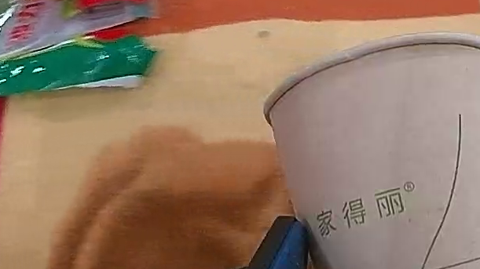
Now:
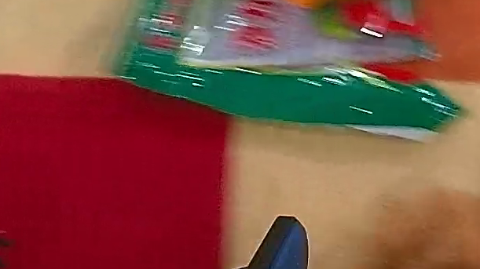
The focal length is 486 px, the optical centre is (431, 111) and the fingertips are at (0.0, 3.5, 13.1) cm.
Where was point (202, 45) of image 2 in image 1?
out of view
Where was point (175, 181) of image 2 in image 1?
out of view
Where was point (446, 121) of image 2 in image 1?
[150, 66]
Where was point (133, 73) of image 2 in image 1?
out of view
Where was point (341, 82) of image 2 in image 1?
[58, 52]
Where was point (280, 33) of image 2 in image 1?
[36, 25]
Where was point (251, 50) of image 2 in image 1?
[17, 43]
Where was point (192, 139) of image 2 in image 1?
out of view
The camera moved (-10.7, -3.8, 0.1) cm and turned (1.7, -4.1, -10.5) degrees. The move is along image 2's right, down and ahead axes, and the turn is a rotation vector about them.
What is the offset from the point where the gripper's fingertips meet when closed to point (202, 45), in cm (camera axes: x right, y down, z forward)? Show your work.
In image 1: out of view, so can't triangulate
Depth by eye ~ 17.5 cm
Right of the camera ~ -9.0 cm
Down from the camera ~ -2.6 cm
Offset = (right, down, depth) - fingertips = (-9.0, -2.6, 17.5) - (0.0, 3.5, 13.1) = (-9.0, -6.1, 4.4) cm
Would closing now pinch that exact spot? no
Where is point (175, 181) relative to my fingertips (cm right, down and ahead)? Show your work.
In image 1: out of view, so can't triangulate
Depth by eye ~ 15.5 cm
Right of the camera ~ -9.1 cm
Down from the camera ~ 2.5 cm
Offset = (right, down, depth) - fingertips = (-9.1, 2.5, 15.5) - (0.0, 3.5, 13.1) = (-9.1, -1.0, 2.4) cm
Would closing now pinch that exact spot? no
